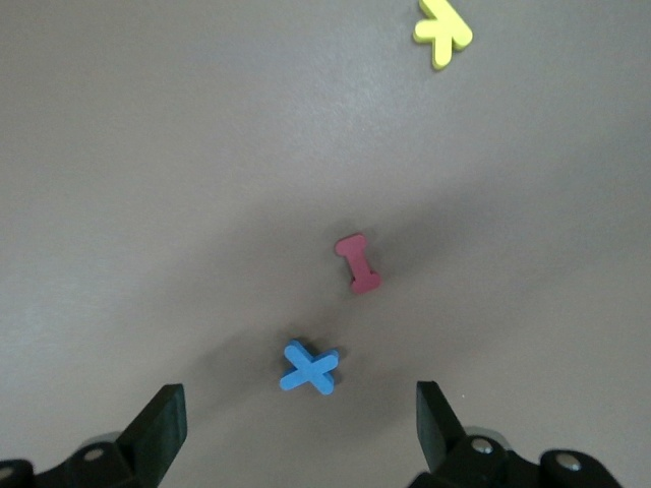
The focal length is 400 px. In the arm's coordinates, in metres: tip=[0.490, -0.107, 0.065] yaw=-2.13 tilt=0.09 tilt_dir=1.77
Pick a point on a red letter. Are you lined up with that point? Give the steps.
Red letter: at (357, 263)
Where the gripper would land: (315, 325)
Offset right in the picture: about 0.024 m
Offset up in the picture: about 0.039 m
Picture right, in the arm's axes = (cos(yaw), sin(yaw)) = (cos(-2.13), sin(-2.13)) = (-0.531, -0.848)
Picture up, in the arm's axes = (-sin(yaw), cos(yaw)) = (0.848, -0.531)
Move = offset right * picture right + offset up * picture up = 0.024 * (-0.531, -0.848) + 0.039 * (0.848, -0.531) = (0.020, -0.041) m
Target = tip + move = (0.490, -0.107) + (0.020, -0.041) = (0.510, -0.148) m
Distance to move = sqrt(0.020^2 + (-0.041)^2) = 0.046 m
Lined up (within 0.02 m)? 0.046 >= 0.02, so no
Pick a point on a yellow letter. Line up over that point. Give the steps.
Yellow letter: at (444, 28)
Where the gripper would land: (315, 325)
Offset right in the picture: about 0.068 m
Offset up in the picture: about 0.158 m
Picture right, in the arm's axes = (cos(yaw), sin(yaw)) = (cos(-2.13), sin(-2.13)) = (-0.531, -0.848)
Picture up, in the arm's axes = (-sin(yaw), cos(yaw)) = (0.848, -0.531)
Move = offset right * picture right + offset up * picture up = 0.068 * (-0.531, -0.848) + 0.158 * (0.848, -0.531) = (0.098, -0.142) m
Target = tip + move = (0.490, -0.107) + (0.098, -0.142) = (0.588, -0.249) m
Distance to move = sqrt(0.098^2 + (-0.142)^2) = 0.173 m
Already lined up (within 0.02 m)? 0.173 >= 0.02, so no
